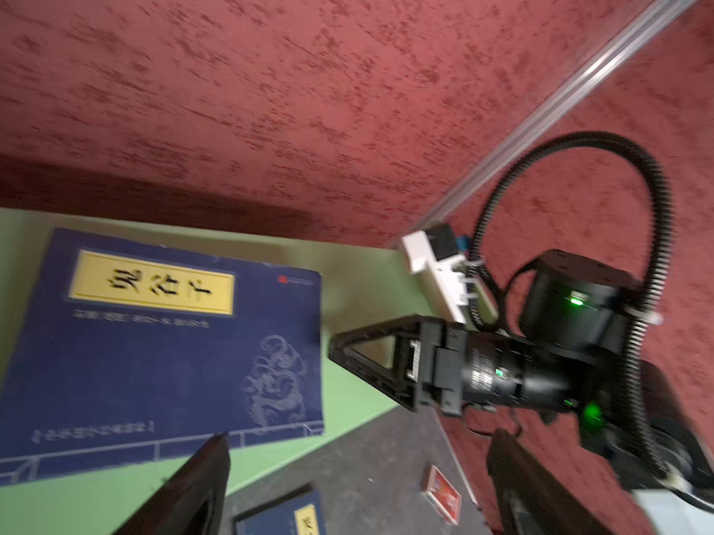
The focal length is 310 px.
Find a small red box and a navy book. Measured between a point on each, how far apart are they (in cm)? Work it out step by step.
Small red box: pixel (440, 493), depth ≈ 64.8 cm
Navy book: pixel (168, 344), depth ≈ 19.6 cm
Gap across the image ≈ 48.7 cm
Depth gap = 64.8 − 19.6 = 45.2 cm
Straight-line distance = √(gap across the image² + depth gap²) = √(48.7² + 45.2²) = 66.4 cm
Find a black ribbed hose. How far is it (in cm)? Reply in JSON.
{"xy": [633, 403], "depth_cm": 20.6}
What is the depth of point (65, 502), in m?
0.15
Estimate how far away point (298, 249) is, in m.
0.35
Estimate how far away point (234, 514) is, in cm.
42.4
